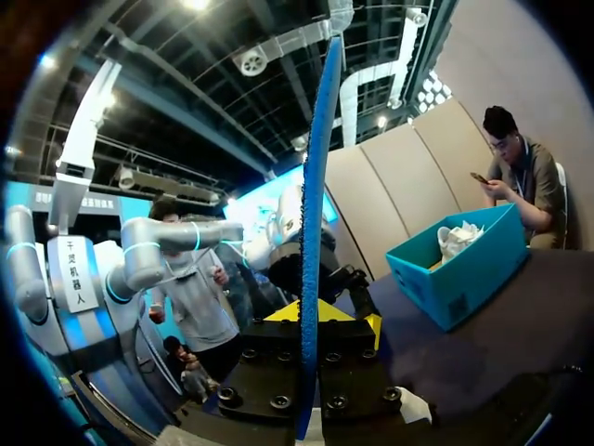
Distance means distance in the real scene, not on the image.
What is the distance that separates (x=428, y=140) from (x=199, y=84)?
4.46m

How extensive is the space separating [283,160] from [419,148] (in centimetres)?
524.6

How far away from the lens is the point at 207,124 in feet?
12.78

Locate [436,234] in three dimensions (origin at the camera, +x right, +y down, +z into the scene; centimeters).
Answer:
(46.6, 2.2, 61.5)

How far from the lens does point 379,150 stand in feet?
6.93

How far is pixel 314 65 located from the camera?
11.699 ft

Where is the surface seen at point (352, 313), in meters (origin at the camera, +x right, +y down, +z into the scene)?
(0.147, 0.299, 0.632)

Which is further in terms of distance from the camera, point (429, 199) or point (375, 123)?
point (375, 123)

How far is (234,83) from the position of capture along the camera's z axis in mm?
3316

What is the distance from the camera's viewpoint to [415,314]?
1.349 feet

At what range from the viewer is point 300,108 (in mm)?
5019

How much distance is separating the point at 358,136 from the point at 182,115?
17.251 feet

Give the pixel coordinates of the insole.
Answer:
[316,231]

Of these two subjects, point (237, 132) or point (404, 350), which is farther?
point (237, 132)

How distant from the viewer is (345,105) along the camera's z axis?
4.66m

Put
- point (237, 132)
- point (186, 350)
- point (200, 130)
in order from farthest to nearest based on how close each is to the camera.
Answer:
1. point (237, 132)
2. point (200, 130)
3. point (186, 350)

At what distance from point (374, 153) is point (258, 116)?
4.14 meters

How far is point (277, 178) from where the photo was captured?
1.92 metres
